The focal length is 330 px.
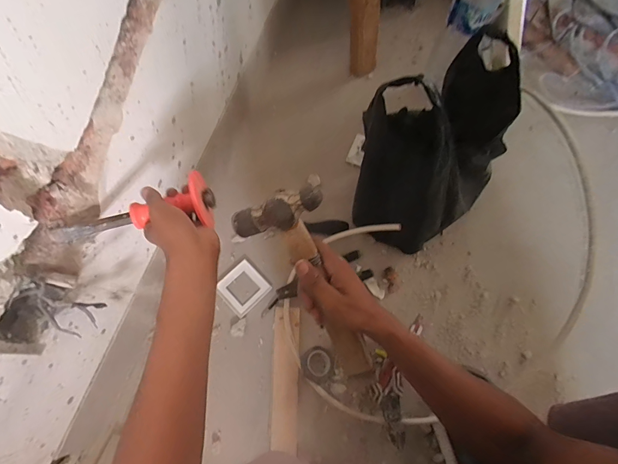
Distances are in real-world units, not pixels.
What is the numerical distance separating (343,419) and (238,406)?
0.193m

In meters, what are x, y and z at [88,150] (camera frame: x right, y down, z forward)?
(-0.283, -0.104, 0.416)

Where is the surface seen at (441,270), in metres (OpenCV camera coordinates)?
(0.278, 0.080, 0.692)

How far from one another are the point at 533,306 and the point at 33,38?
32.83 inches

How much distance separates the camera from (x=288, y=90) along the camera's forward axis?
838 millimetres

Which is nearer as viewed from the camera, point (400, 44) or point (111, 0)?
point (111, 0)

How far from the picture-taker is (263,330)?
2.114 feet

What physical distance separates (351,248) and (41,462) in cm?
60.8

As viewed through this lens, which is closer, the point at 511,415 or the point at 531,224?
the point at 511,415

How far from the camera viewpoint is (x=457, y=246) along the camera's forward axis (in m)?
0.708

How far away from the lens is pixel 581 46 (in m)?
0.821

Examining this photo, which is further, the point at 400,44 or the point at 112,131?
the point at 400,44

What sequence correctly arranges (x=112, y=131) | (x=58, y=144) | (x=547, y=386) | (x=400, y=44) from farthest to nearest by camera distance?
(x=400, y=44)
(x=547, y=386)
(x=112, y=131)
(x=58, y=144)

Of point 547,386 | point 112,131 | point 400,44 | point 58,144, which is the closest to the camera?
point 58,144

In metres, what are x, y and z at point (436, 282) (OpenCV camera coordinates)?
(0.263, 0.105, 0.679)

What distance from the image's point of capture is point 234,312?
0.652 m

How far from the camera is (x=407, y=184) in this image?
0.540 metres

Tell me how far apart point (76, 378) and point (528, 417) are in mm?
607

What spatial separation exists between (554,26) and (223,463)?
1248 millimetres

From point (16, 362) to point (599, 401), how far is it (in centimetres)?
68.4

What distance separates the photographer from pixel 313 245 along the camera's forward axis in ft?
1.294

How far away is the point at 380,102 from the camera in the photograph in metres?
0.449

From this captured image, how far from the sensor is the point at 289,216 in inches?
13.99
